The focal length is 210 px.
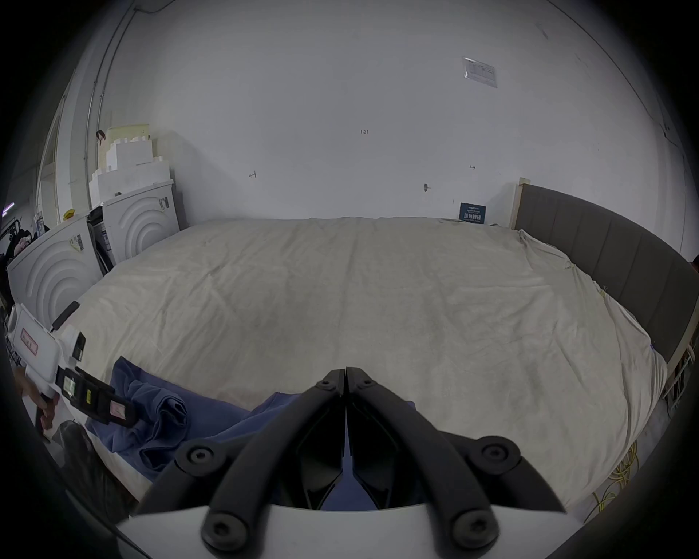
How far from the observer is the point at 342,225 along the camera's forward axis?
887 millimetres

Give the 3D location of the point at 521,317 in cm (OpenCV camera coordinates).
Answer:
(36.5, 7.9, 33.8)

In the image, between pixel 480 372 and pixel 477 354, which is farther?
pixel 477 354

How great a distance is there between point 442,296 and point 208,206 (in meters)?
1.451

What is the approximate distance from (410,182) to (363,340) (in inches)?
38.57

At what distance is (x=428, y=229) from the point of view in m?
0.838

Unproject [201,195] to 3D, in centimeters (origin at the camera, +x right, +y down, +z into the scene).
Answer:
(-100.3, -56.9, 109.3)

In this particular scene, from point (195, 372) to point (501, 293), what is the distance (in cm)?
63.3

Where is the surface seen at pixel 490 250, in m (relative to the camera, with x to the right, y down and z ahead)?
(0.513, -0.110, 0.641)

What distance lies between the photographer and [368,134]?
2.953ft

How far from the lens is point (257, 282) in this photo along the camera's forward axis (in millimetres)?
457

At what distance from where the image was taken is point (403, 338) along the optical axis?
31.9 centimetres

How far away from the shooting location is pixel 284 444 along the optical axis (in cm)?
4.6

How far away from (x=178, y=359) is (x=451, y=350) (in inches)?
17.77

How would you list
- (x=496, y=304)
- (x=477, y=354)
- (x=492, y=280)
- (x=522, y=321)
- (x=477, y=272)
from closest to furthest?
(x=477, y=354) < (x=522, y=321) < (x=496, y=304) < (x=492, y=280) < (x=477, y=272)

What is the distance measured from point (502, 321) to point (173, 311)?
69.6 cm

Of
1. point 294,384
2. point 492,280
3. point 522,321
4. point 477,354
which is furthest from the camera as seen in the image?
point 492,280

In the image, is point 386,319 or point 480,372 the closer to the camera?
point 480,372

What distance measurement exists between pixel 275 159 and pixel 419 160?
788 mm

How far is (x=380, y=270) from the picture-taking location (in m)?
0.511

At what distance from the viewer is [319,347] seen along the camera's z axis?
30.4cm

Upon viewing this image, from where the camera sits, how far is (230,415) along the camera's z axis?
185 millimetres

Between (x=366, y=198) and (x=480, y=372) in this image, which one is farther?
(x=366, y=198)
